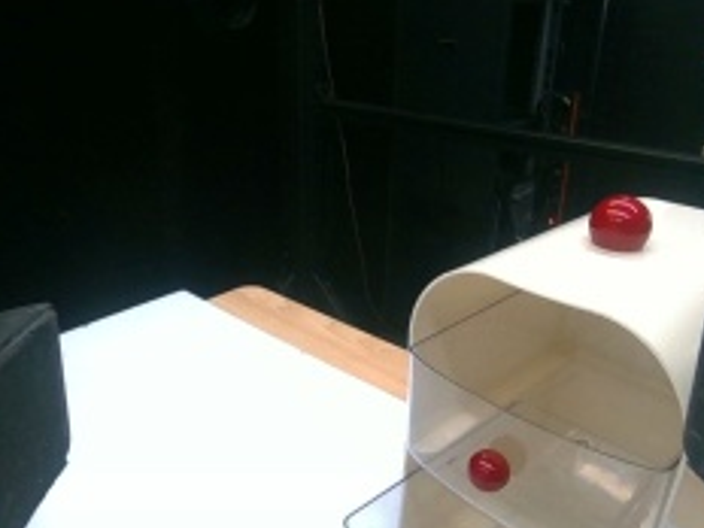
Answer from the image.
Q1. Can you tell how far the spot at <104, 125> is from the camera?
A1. About 51.3 inches.

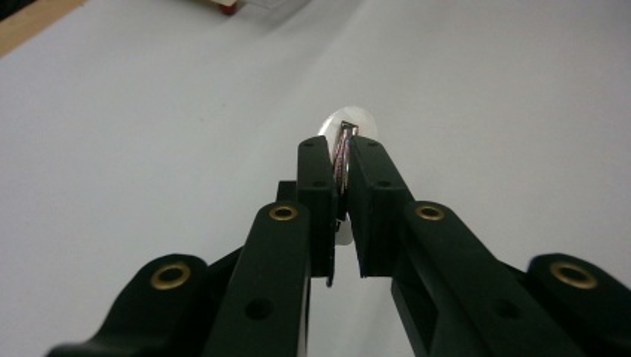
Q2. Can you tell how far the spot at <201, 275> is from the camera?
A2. About 2.5 inches.

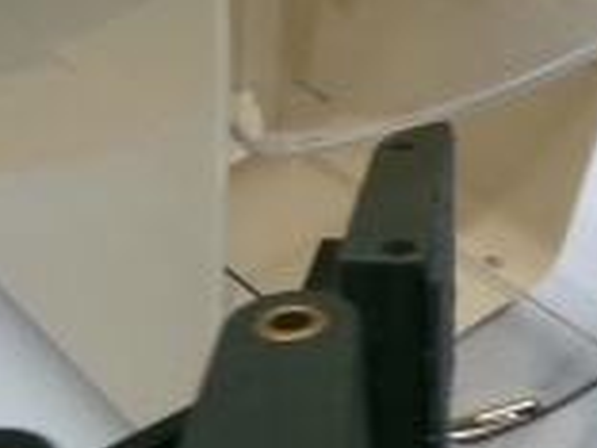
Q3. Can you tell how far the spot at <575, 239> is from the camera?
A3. About 10.2 inches.

